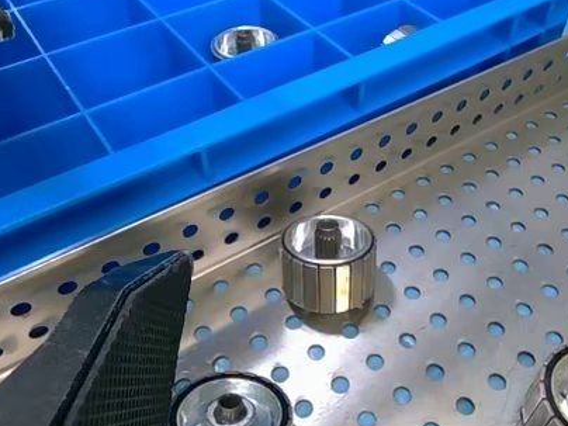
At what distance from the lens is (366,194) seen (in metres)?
0.25

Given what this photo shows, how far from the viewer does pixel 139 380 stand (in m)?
0.08

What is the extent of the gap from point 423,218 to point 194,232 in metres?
0.10

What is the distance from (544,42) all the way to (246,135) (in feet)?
0.58

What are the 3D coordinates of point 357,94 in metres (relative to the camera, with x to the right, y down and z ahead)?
(0.030, -0.047, 0.220)

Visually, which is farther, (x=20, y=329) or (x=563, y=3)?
(x=563, y=3)

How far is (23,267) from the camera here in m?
0.17

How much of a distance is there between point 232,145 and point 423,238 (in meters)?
0.09

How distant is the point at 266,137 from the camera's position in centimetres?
20.8

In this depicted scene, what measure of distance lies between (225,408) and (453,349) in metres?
0.09

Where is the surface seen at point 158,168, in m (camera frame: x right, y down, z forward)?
(-0.041, -0.015, 0.183)

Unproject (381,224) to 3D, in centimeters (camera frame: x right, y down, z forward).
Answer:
(4.3, 0.5, 24.1)

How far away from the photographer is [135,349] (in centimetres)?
7.6

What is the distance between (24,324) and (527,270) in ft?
0.62

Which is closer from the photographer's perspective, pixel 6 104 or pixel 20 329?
pixel 20 329

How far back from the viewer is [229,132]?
19.3 cm

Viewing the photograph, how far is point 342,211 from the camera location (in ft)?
0.81

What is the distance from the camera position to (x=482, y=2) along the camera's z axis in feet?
1.02

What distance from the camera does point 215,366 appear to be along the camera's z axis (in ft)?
0.65

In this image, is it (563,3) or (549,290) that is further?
(563,3)

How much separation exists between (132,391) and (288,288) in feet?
0.44
